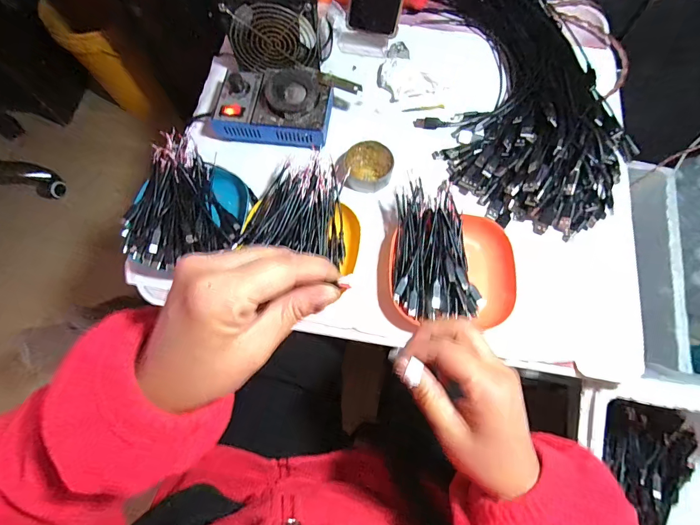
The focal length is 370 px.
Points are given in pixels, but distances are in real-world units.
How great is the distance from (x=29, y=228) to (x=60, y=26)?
2.209 ft

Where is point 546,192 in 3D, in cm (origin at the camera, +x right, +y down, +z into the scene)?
(23.3, -8.3, 44.0)

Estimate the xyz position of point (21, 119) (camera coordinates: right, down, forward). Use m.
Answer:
(-1.037, -0.452, 1.167)

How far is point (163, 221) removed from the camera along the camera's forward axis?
438 mm

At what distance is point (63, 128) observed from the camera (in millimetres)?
1249

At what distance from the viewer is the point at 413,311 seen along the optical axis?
15.86 inches

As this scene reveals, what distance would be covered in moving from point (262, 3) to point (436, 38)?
0.26 metres

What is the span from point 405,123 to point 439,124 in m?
0.05

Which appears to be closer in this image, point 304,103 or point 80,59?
point 304,103

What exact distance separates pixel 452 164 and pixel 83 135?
137.3cm

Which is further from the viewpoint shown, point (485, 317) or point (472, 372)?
point (485, 317)

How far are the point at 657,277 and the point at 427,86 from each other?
0.61 meters

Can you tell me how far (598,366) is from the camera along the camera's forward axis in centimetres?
42.3

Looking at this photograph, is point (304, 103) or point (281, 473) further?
point (304, 103)

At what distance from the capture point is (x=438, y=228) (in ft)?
1.40

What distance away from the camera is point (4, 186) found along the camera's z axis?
3.771ft

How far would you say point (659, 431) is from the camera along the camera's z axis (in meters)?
0.51

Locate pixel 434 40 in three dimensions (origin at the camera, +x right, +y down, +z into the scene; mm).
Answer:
(126, -332, 554)

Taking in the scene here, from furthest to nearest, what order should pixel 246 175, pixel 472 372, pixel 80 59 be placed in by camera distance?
pixel 80 59
pixel 246 175
pixel 472 372

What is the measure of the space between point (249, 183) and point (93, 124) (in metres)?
1.01

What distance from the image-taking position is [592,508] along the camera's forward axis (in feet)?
0.79

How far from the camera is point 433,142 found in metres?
0.51

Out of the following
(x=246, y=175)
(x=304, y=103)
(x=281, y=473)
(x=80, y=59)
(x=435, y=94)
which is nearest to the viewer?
(x=281, y=473)
